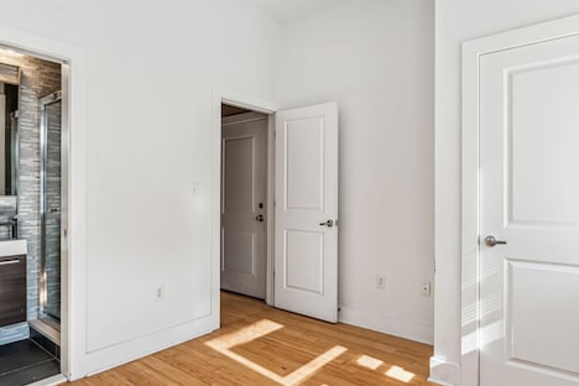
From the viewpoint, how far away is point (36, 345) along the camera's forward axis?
3.10 m

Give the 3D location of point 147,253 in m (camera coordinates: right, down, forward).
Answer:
(-1.06, 0.45, 2.89)

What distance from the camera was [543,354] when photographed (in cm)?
199

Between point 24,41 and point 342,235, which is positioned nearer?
point 24,41

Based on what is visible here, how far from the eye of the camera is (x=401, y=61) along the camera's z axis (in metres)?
3.18

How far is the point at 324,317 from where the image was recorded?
3.52m

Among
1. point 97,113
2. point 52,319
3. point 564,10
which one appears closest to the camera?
point 564,10

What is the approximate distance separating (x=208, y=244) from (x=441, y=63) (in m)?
2.30

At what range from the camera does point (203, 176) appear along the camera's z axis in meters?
3.26

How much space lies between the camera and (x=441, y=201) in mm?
2405

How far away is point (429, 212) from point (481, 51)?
1.28 m

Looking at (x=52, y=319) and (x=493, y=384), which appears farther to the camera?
(x=52, y=319)

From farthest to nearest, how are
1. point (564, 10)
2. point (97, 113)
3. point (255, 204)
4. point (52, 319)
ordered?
point (255, 204) → point (52, 319) → point (97, 113) → point (564, 10)

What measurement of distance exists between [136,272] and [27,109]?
1.77 meters

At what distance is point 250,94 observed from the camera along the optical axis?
372cm

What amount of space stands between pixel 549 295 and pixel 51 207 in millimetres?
3726

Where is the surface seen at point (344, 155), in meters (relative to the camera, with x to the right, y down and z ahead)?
(0.53, -0.36, 3.55)

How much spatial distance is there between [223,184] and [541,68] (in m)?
3.62

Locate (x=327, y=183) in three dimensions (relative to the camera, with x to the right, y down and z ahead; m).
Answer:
(0.36, -0.09, 3.51)

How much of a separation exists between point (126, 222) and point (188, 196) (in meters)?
0.54

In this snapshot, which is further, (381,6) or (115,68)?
(381,6)

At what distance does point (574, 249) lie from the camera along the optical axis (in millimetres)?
1906

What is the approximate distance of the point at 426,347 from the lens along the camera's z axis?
2.92 m
